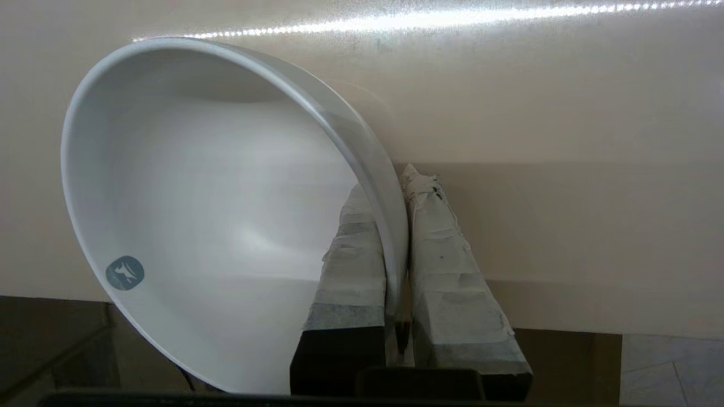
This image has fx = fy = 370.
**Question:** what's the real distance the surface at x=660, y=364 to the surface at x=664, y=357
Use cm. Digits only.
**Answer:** 2.7

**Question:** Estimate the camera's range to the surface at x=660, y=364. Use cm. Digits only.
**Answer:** 108.7

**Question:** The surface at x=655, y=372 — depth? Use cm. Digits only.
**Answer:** 109.1

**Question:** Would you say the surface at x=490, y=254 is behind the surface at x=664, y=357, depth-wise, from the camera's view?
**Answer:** No.

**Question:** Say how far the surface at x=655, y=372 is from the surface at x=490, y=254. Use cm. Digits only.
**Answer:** 133.1

